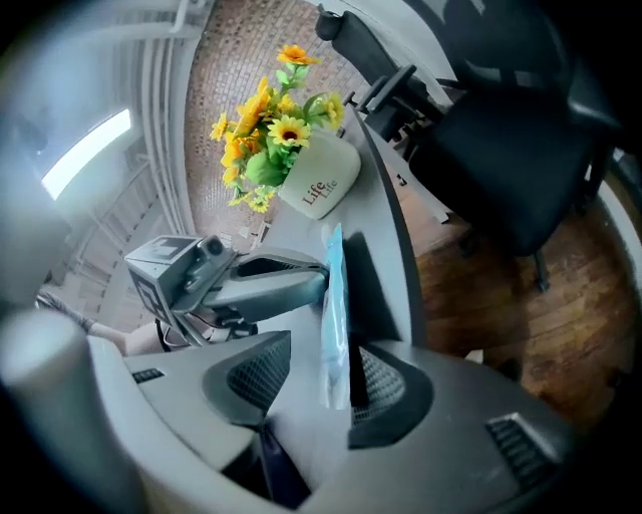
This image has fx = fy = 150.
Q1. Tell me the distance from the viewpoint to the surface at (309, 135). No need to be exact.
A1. 103 mm

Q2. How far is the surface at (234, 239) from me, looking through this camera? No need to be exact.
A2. 3545 mm

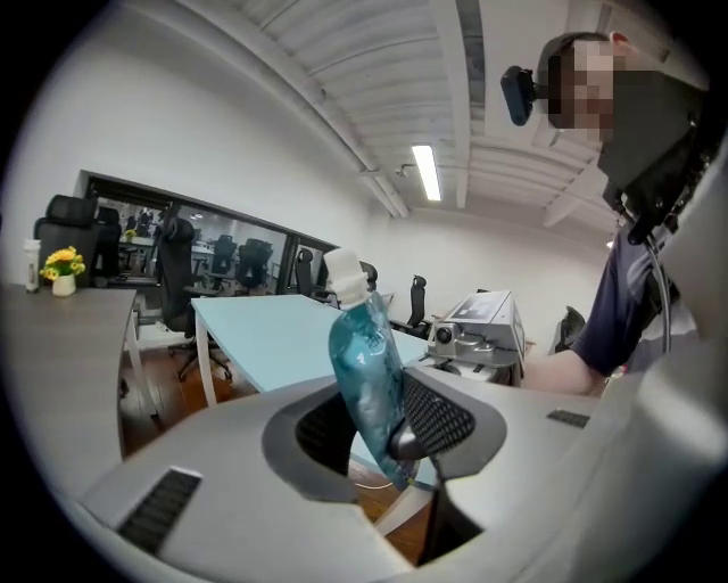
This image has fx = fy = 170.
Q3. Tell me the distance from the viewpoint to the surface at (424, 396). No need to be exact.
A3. 82 mm

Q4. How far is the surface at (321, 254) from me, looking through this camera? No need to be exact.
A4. 3138 mm

